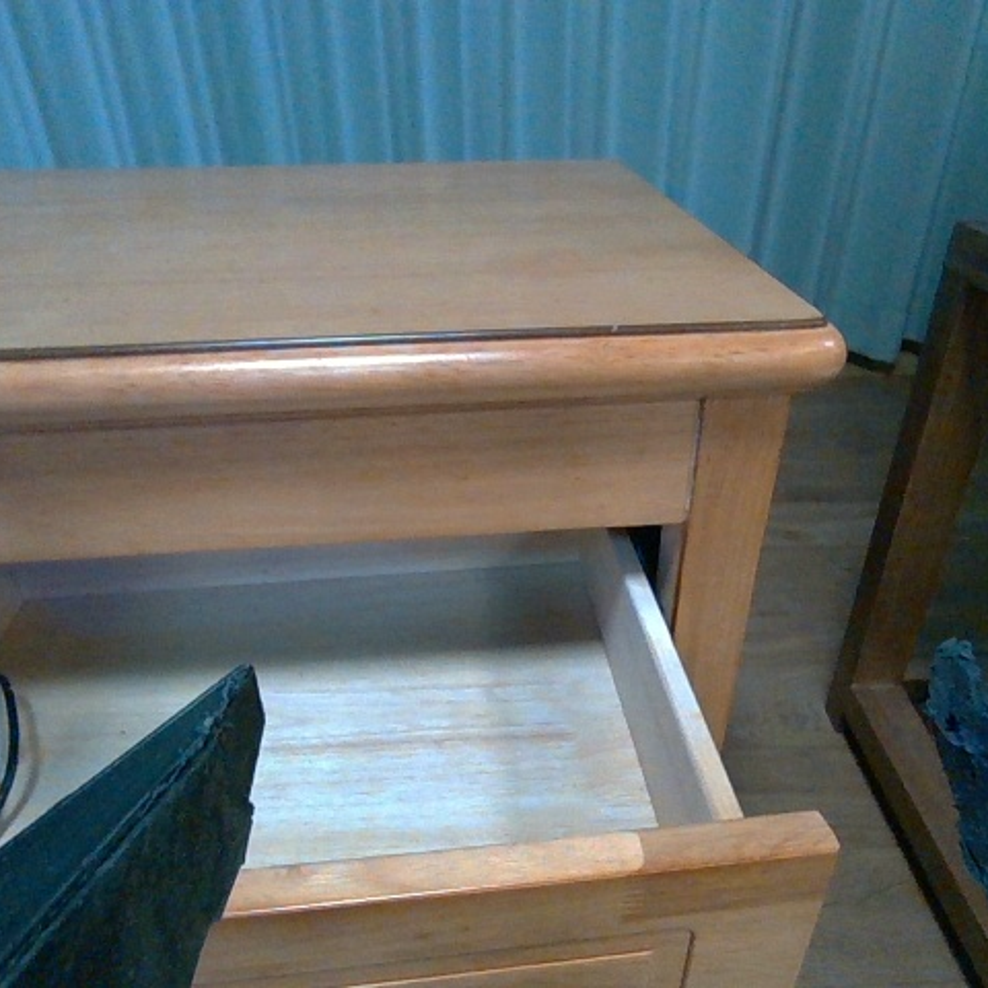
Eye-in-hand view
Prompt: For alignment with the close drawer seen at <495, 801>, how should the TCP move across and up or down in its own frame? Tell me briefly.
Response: Move 1.8 centimetres left and 23.2 centimetres down.

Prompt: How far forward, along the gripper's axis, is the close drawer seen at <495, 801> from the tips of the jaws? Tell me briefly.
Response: 17.7 centimetres or so.

